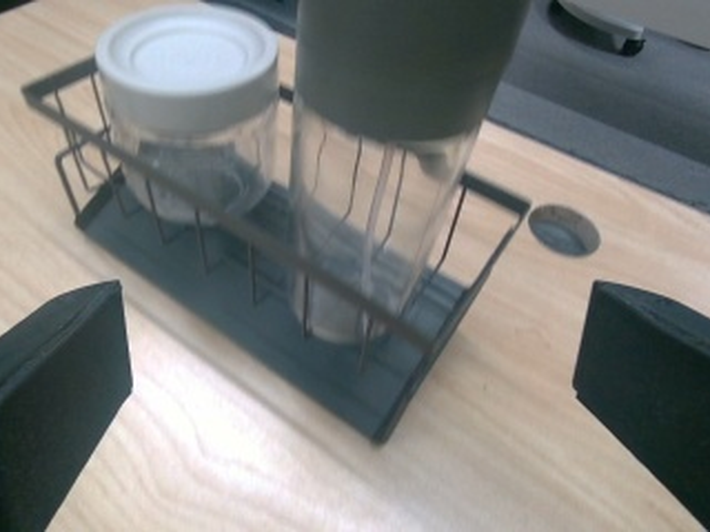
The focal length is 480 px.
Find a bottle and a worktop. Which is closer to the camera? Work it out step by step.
Bottle: pixel (396, 145), depth: about 14.6 cm
Worktop: pixel (564, 231), depth: about 34.6 cm
Depths: 14.6 < 34.6
Closer: bottle
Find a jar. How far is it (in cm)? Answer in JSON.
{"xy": [189, 105], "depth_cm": 19.5}
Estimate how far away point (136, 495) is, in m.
0.219
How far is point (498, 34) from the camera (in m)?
0.126
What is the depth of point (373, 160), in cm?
15.1
